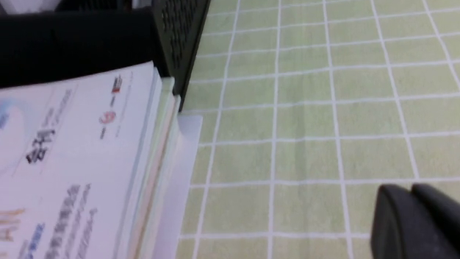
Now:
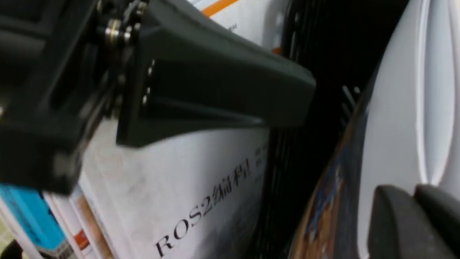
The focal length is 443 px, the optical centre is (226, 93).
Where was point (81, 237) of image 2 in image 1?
out of view
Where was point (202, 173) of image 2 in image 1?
out of view
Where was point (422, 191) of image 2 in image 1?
on the gripper
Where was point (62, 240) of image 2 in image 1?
out of view
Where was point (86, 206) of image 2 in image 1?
out of view
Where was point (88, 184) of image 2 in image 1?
out of view
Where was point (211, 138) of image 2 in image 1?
out of view
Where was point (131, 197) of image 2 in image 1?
out of view
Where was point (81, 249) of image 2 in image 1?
out of view
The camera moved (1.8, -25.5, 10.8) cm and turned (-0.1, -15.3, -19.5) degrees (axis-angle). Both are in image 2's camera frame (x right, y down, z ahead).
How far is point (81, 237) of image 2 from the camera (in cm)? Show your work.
Match in image 1: out of view, so can't triangulate
Depth by eye: about 30.6 cm
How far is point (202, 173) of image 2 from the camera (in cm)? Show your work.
Match in image 1: out of view, so can't triangulate
Depth by eye: about 31.1 cm
